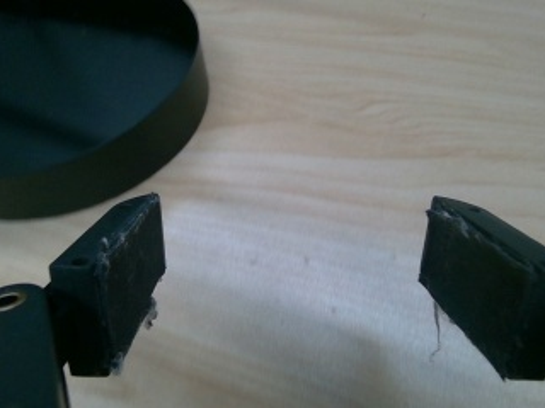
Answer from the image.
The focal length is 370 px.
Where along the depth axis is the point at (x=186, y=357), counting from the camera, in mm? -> 120mm
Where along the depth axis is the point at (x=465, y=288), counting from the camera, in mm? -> 79mm
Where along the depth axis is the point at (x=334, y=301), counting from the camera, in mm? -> 130mm
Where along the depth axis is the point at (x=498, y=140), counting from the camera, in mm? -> 174mm
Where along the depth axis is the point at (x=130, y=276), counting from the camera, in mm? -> 75mm
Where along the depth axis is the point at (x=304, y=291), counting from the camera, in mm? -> 133mm
